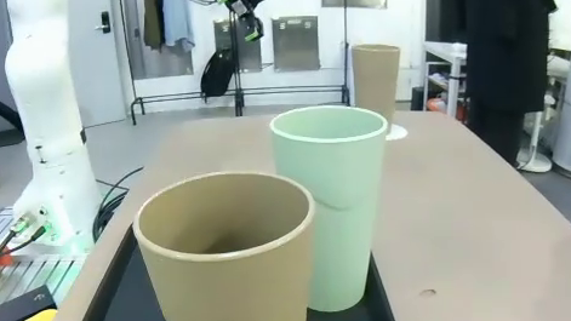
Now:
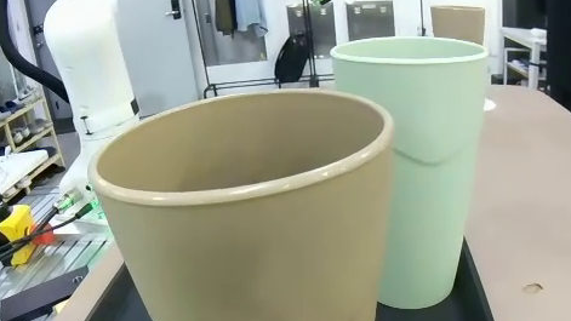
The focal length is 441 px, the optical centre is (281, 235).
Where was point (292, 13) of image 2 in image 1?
[219, 28]
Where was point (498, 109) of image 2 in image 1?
[410, 136]
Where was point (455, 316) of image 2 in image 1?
[366, 320]
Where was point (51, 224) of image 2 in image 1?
[9, 247]
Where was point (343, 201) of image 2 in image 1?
[288, 256]
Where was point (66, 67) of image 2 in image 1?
[24, 102]
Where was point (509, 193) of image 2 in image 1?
[413, 215]
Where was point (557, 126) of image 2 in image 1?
[461, 151]
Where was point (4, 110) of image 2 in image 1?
out of view
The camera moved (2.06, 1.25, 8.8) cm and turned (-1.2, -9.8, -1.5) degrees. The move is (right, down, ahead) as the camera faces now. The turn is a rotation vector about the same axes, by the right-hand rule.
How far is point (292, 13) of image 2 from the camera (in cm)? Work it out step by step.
Match in image 1: (219, 28)
Lens distortion: too large to triangulate
Estimated depth ≈ 349.6 cm
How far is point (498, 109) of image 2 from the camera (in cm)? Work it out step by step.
Match in image 1: (410, 136)
Lens distortion: too large to triangulate
Estimated depth ≈ 61.3 cm
